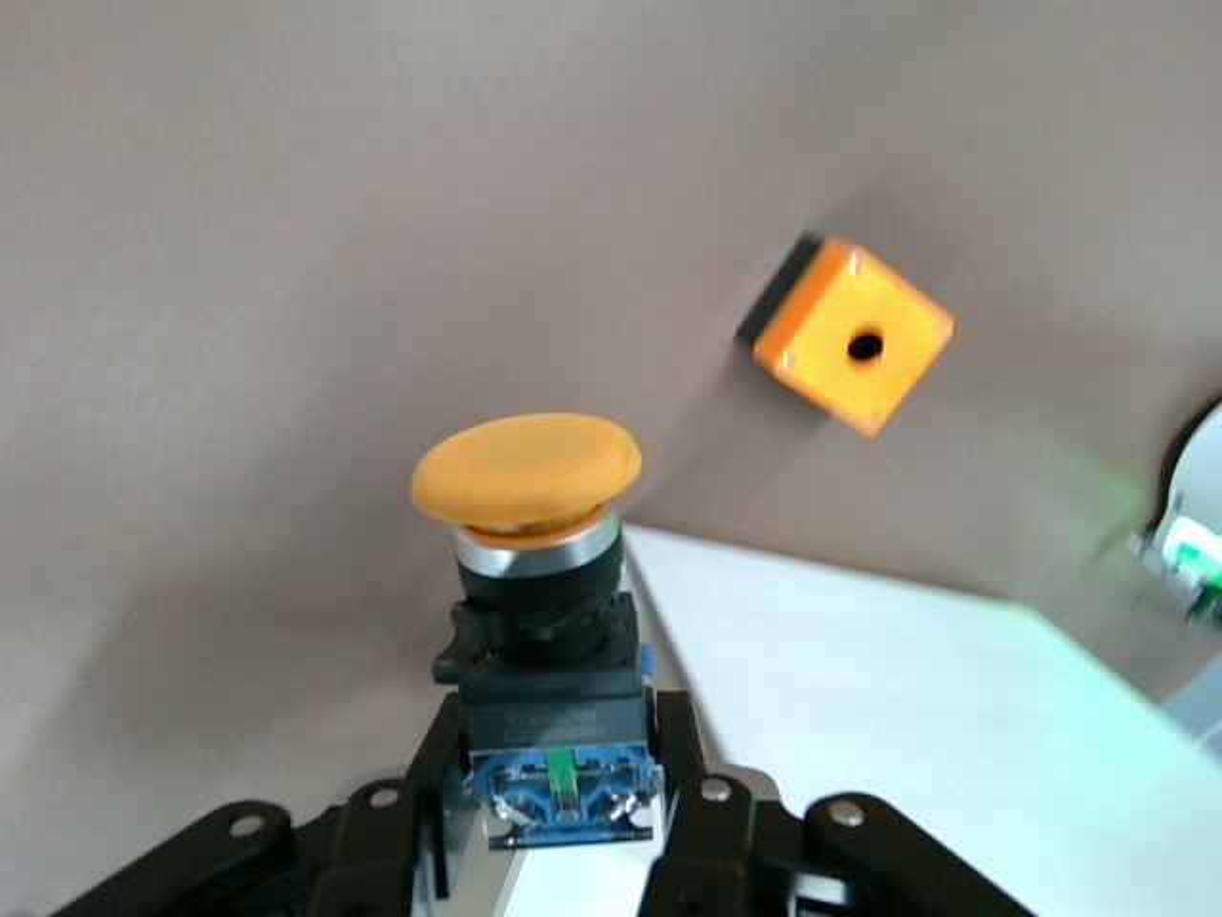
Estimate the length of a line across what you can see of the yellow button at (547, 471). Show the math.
Real size ≈ 3.9 cm
Edges: (411, 483), (639, 464)
Size in pixels = sqrt((639 - 411)^2 + (483 - 464)^2) = 229 px
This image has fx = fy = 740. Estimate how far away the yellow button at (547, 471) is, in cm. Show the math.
Distance from the camera = focal length * real size / size in pixels = 740 * 3.9 / 229 = 12.6 cm
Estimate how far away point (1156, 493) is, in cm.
56.1
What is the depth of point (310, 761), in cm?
51.9
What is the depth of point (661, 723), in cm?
14.3
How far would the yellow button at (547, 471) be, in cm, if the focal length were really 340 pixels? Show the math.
Distance from the camera = focal length * real size / size in pixels = 340 * 3.9 / 229 = 5.8 cm
